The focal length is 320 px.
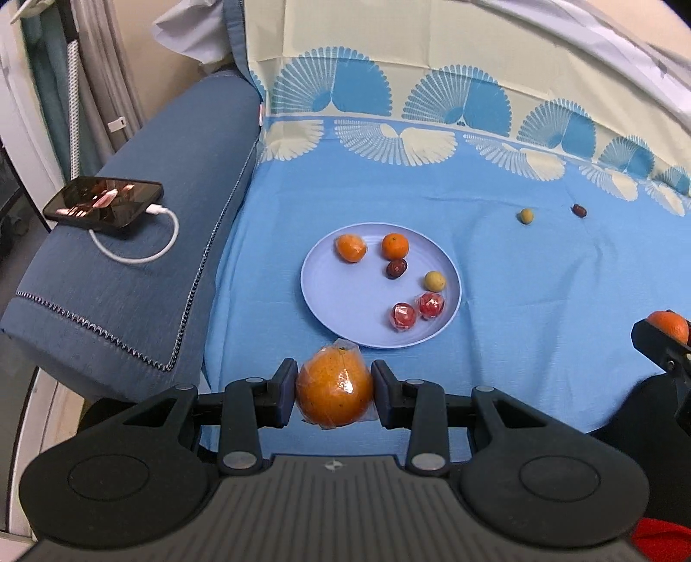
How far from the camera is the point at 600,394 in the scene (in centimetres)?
29.5

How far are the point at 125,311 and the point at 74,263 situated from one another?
75 mm

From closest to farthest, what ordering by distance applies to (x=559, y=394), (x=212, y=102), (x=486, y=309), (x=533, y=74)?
1. (x=559, y=394)
2. (x=486, y=309)
3. (x=212, y=102)
4. (x=533, y=74)

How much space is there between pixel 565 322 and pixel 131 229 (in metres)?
0.535

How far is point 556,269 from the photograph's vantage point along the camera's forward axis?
1.381 feet

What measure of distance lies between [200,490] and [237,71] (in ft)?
2.604

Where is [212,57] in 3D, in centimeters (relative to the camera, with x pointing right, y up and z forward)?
(-29.2, 54.1, 56.6)

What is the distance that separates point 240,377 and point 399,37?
27.44 inches

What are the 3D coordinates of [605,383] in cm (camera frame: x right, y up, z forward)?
(35.8, -12.7, 30.1)

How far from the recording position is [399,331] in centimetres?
36.3

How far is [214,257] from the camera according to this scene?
1.350 feet

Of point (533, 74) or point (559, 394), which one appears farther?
point (533, 74)

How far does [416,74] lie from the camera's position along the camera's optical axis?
57.3cm

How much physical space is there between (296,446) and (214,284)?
0.739ft

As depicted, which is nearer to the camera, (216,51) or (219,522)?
(219,522)

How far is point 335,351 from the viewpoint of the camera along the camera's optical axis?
134 mm

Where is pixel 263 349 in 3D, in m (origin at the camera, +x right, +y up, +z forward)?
(-0.083, -0.069, 0.352)

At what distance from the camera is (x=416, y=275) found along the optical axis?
1.357 feet

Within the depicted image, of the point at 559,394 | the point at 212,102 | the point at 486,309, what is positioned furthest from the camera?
the point at 212,102

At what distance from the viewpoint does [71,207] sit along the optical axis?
0.842 feet

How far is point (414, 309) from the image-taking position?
37.8 cm

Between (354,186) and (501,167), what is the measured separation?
33.4 centimetres

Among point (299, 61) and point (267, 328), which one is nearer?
point (267, 328)
